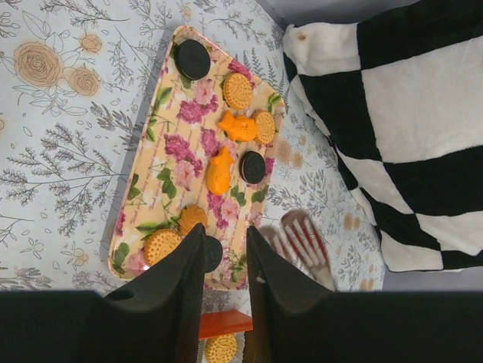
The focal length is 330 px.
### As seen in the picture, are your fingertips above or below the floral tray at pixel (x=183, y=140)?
below

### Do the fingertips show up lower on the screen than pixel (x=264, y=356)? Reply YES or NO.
NO

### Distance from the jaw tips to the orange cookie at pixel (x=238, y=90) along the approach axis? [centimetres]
30.2

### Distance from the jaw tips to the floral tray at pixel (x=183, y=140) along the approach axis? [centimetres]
21.9

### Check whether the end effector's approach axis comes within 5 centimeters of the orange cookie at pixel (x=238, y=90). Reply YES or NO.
NO

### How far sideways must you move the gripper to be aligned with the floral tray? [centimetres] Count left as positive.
5.6

